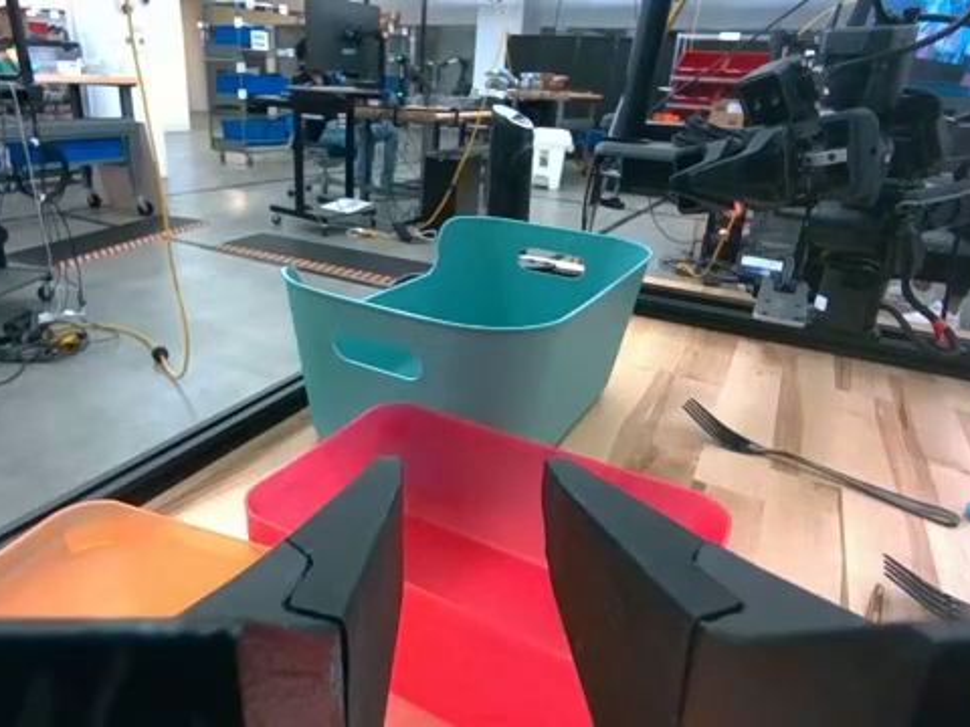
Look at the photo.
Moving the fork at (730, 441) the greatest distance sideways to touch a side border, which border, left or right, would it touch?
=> Left.
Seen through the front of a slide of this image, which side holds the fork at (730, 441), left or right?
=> Right.
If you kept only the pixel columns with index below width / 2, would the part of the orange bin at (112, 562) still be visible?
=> Yes.
